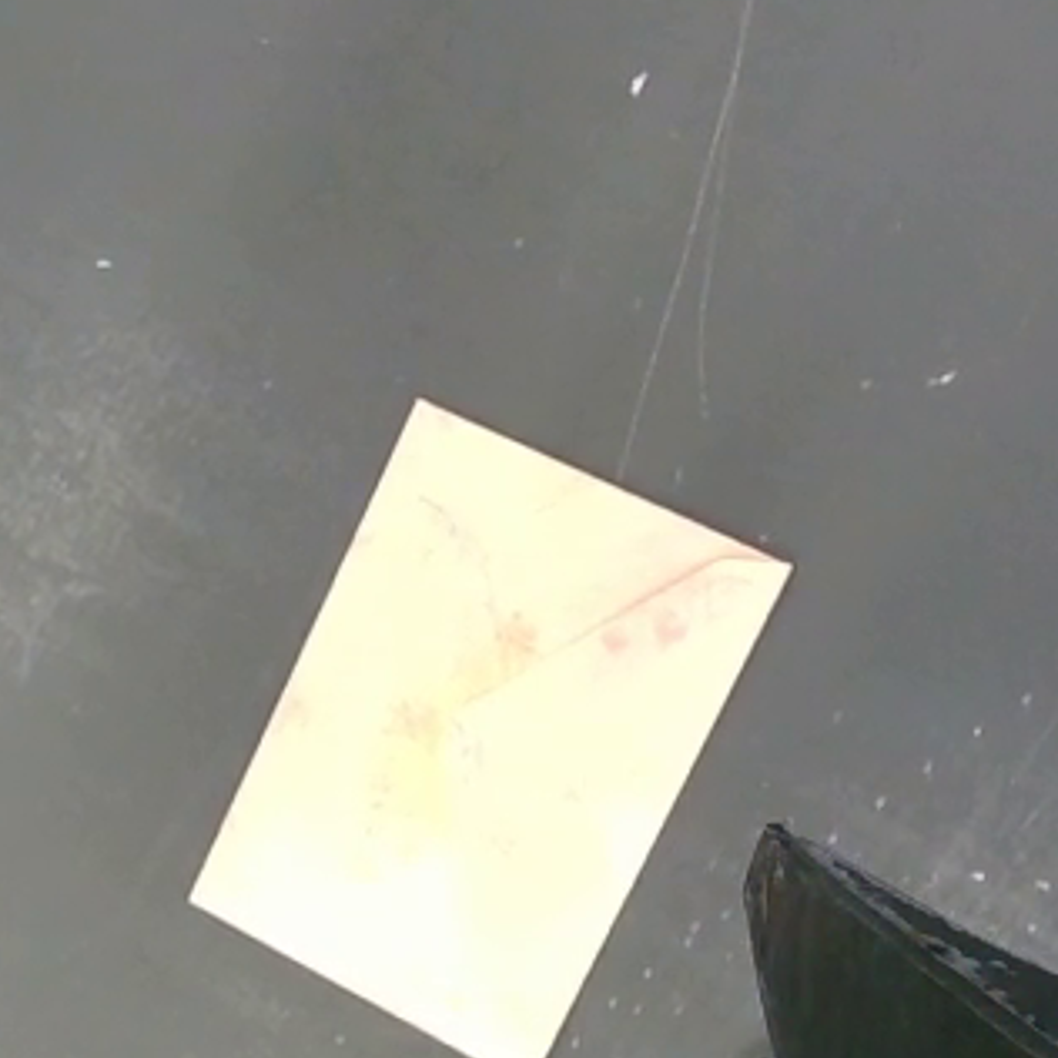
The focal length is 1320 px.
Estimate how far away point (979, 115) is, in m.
0.335
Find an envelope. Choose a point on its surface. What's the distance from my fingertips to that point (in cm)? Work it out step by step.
Where the fingertips would meet: at (358, 859), depth: about 14.9 cm
Envelope: at (530, 644), depth: about 36.5 cm
Forward = object depth - fingertip depth = 36.5 - 14.9 = 21.6 cm
Right of the fingertips: about 4.2 cm
Down from the fingertips: about -3.0 cm
Distance = sqrt(forward^2 + right^2 + down^2) = sqrt(21.6^2 + 4.2^2 + (-3.0)^2) = 22.2 cm
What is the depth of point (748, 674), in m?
0.353
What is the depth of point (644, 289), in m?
0.355
